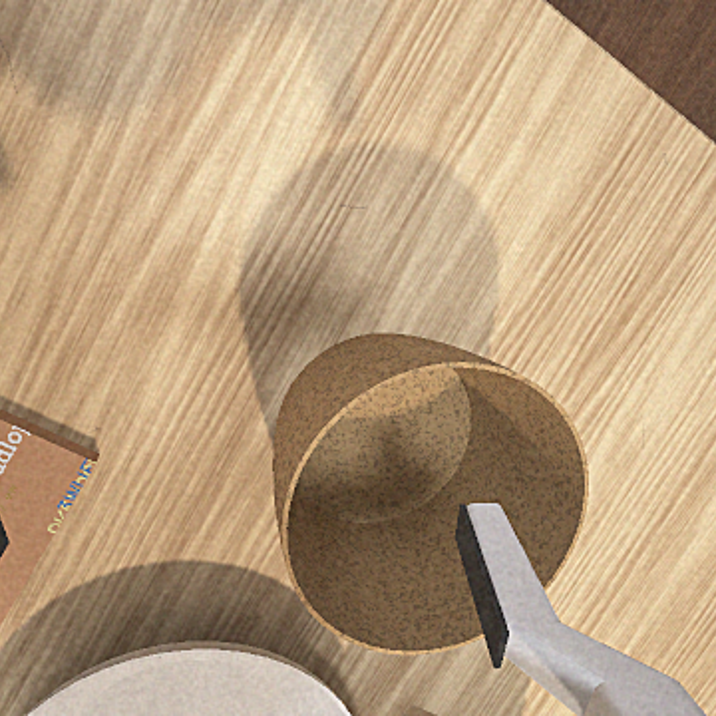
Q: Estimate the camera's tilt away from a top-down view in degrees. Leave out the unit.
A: 21
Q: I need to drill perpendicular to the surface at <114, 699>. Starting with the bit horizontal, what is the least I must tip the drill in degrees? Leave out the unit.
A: 89
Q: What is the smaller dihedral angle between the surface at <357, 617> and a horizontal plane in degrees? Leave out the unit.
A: 88
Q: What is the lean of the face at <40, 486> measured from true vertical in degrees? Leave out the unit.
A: 90
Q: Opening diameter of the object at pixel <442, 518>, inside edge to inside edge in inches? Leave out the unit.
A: 3.4
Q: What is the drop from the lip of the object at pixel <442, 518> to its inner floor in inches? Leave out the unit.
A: 2.4
